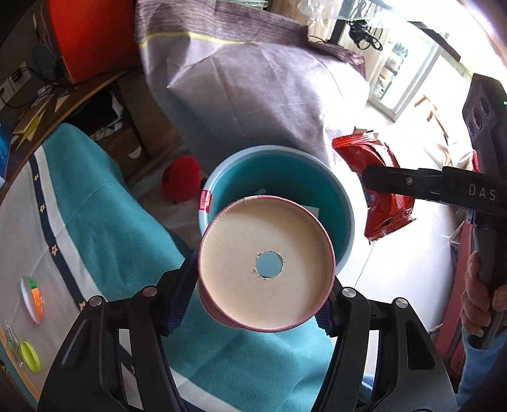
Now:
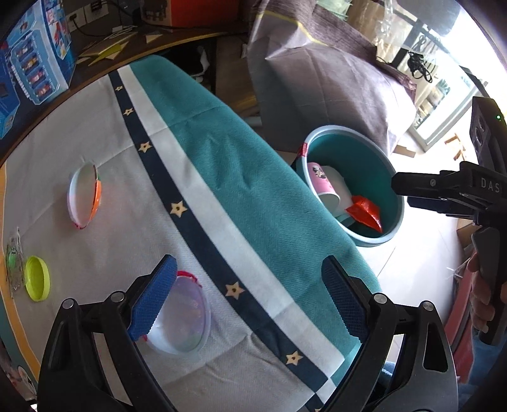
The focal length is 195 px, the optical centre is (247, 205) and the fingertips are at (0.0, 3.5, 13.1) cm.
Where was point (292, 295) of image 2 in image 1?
[185, 374]
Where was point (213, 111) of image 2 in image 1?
[94, 196]
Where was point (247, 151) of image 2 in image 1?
[120, 240]
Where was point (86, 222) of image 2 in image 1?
[39, 321]
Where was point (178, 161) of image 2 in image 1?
[75, 262]
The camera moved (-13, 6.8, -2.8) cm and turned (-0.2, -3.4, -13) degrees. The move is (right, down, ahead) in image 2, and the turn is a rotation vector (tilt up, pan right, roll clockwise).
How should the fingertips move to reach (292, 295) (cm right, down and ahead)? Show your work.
Same point in image 1: (185, 374)
Lens distortion: too large to triangulate
Depth ≈ 16.1 cm
Right of the camera ≈ 4.1 cm
Down from the camera ≈ 8.1 cm
From the fingertips = (right, down, depth) - fingertips = (4.1, 8.1, 16.1) - (0.0, 3.5, 13.1) = (4.1, 4.6, 3.0) cm
If I closed now, would that point be between the fingertips? no
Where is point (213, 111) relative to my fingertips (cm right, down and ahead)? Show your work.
Same point in image 1: (94, 196)
Lens distortion: too large to triangulate
Depth ≈ 23.0 cm
Right of the camera ≈ -4.5 cm
Down from the camera ≈ -12.3 cm
From the fingertips = (right, down, depth) - fingertips = (-4.5, -12.3, 23.0) - (0.0, 3.5, 13.1) = (-4.5, -15.8, 9.9) cm
If I closed now, would that point be between the fingertips? no
